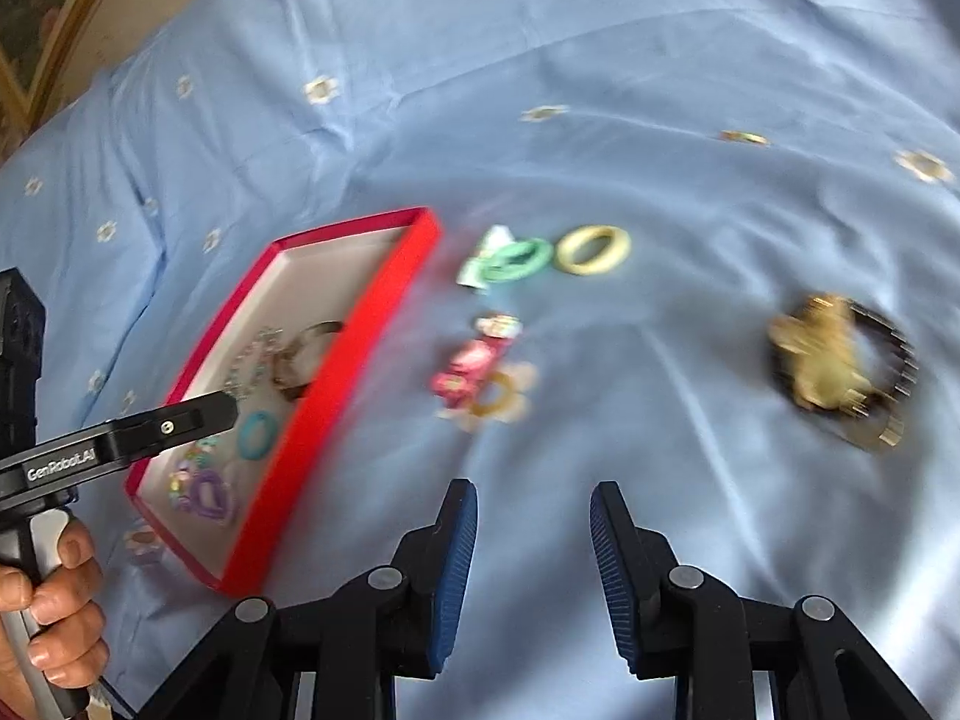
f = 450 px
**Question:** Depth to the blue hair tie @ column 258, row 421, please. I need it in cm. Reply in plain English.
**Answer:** Relative to the camera, the blue hair tie @ column 258, row 421 sits at a depth of 27.9 centimetres.

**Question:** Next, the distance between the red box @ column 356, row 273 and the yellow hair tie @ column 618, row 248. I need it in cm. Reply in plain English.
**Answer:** Between the red box @ column 356, row 273 and the yellow hair tie @ column 618, row 248, the distance is 21.6 centimetres.

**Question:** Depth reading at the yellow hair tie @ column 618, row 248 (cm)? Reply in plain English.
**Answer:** By my estimate, the yellow hair tie @ column 618, row 248 is 23.6 centimetres from the camera.

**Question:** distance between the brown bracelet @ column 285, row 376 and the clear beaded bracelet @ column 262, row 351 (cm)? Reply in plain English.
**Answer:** The real-world distance between the brown bracelet @ column 285, row 376 and the clear beaded bracelet @ column 262, row 351 is approximately 6.5 centimetres.

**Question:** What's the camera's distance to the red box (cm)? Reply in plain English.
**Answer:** In camera coordinates, the red box has a depth of 34.1 centimetres.

